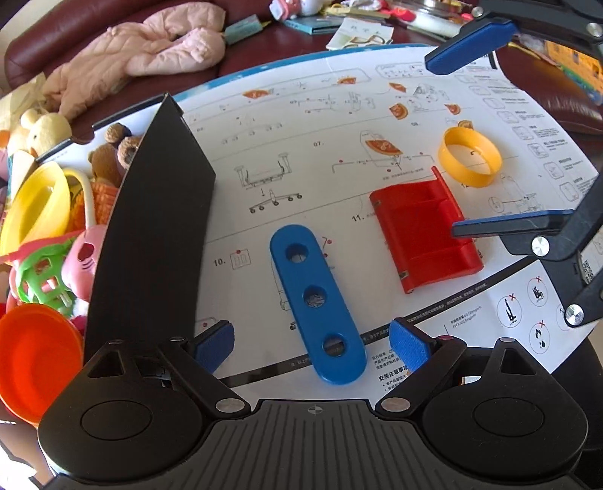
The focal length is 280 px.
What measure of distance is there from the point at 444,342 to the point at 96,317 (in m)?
0.163

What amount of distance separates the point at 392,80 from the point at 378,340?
38.6 centimetres

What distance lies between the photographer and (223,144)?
0.315 meters

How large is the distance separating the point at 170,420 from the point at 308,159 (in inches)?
11.26

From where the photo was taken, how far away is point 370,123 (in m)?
0.320

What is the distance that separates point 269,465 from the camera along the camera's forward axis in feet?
0.127

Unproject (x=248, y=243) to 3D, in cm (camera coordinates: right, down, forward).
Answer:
(-5.9, -1.1, 25.2)

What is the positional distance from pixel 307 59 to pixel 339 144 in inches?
9.14

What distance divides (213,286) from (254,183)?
11.6 cm

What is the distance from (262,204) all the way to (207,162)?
0.071m

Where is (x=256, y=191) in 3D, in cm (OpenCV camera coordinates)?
(-5.8, -6.6, 27.8)

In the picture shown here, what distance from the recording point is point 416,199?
0.813 ft

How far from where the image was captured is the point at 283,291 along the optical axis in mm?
231

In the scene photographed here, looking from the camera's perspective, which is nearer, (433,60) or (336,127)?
(433,60)

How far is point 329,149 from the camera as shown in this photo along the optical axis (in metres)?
0.301

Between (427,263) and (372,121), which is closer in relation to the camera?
(427,263)

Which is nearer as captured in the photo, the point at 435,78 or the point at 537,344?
the point at 537,344

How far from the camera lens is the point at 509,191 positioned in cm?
27.0

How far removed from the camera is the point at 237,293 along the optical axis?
23.1cm

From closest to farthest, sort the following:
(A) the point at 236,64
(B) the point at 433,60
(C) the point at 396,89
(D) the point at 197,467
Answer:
1. (D) the point at 197,467
2. (B) the point at 433,60
3. (C) the point at 396,89
4. (A) the point at 236,64

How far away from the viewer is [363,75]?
0.380 meters

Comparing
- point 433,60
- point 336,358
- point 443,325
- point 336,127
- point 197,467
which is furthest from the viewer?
point 336,127

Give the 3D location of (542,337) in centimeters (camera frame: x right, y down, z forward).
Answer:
(22.0, 7.8, 19.5)
